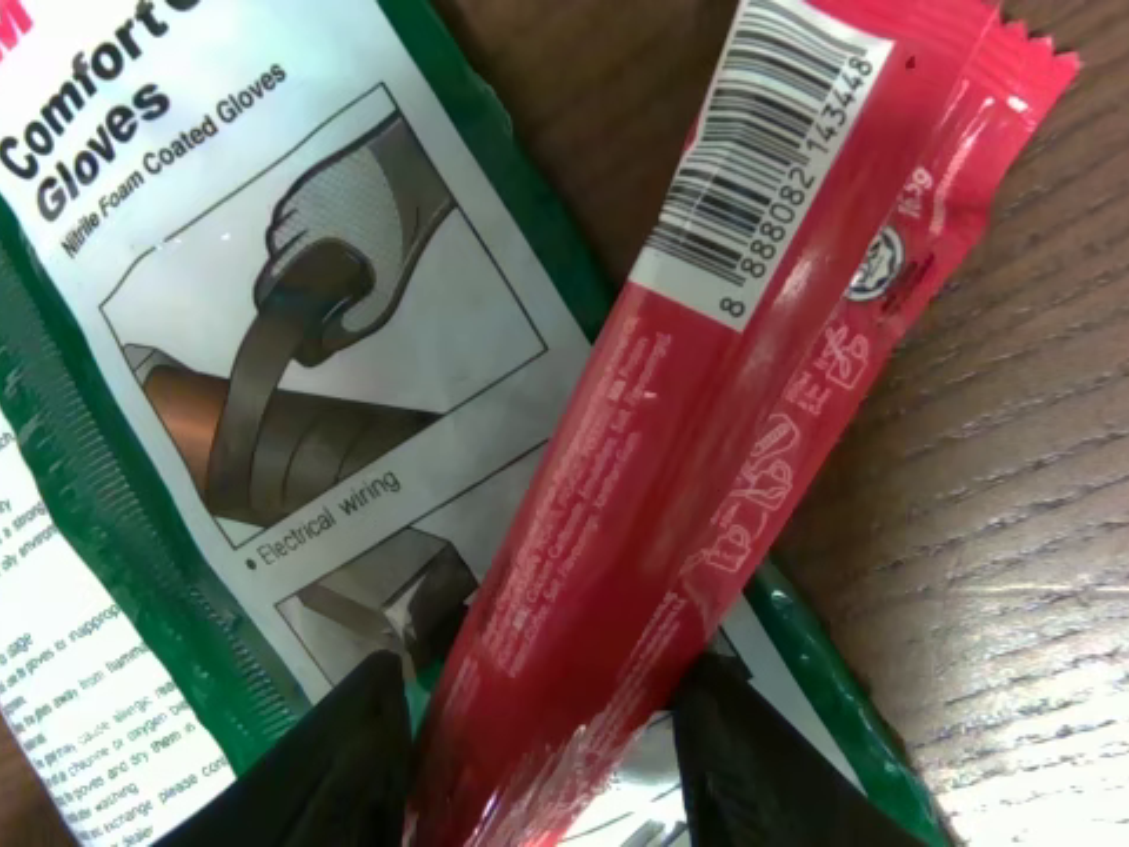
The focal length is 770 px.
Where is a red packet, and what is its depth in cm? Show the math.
Pixel: (666, 485)
Endpoints: (587, 373), (795, 466)
Size in the image = √((795 - 587)² + (466 - 373)²) = 228 px
Physical size ≈ 2.3 cm
Distance = focal length · physical size / size in the image = 770 · 2.3 / 228 = 7.8 cm
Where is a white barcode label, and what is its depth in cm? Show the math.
Pixel: (798, 71)
Endpoints: (697, 132), (817, 187)
Size in the image = √((817 - 697)² + (187 - 132)²) = 132 px
Physical size ≈ 1.2 cm
Distance = focal length · physical size / size in the image = 770 · 1.2 / 132 = 7.0 cm
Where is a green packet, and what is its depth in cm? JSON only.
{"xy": [191, 292], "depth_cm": 9.9}
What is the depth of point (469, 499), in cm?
9.3
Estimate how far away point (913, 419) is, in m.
0.086
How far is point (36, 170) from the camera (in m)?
0.103
